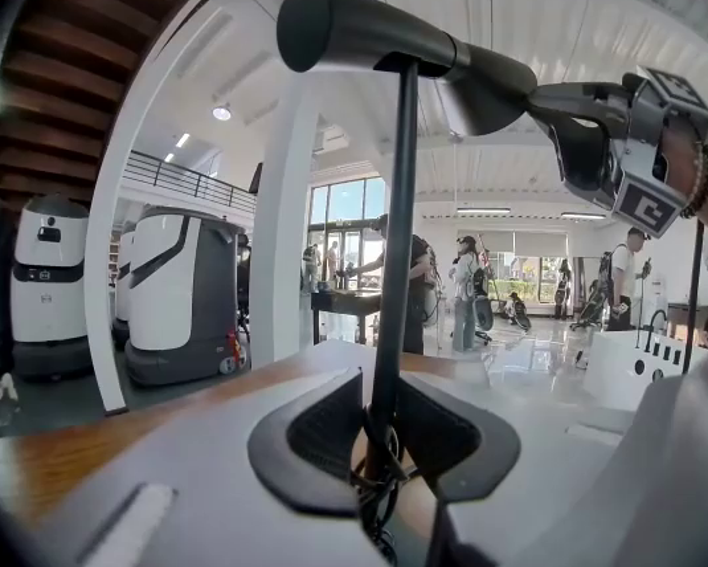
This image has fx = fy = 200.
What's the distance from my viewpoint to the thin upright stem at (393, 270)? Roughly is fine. 94mm
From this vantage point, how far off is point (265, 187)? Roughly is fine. 1128mm
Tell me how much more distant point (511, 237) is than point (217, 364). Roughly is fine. 3029mm
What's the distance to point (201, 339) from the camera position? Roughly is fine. 1110mm
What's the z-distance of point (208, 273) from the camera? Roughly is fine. 1148mm
